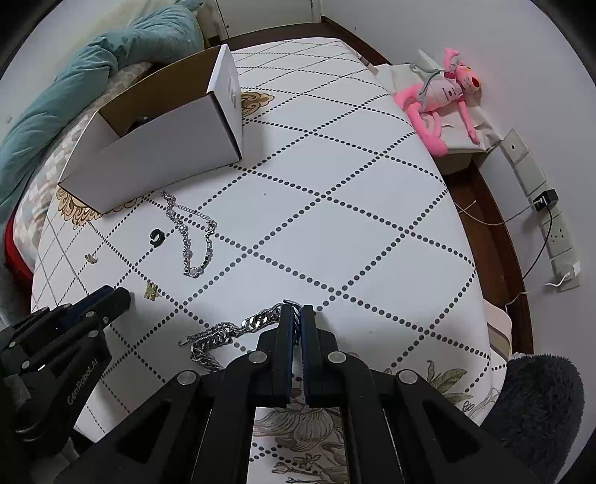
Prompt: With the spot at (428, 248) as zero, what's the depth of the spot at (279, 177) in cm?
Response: 3.0

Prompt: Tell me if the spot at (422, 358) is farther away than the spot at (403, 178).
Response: No

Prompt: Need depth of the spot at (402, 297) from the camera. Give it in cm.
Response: 12.9

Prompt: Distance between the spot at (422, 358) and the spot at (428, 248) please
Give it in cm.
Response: 7.2

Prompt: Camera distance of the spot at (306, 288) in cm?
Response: 13.8

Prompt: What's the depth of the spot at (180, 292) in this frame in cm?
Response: 14.6

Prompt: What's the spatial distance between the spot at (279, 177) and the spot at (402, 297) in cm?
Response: 12.0

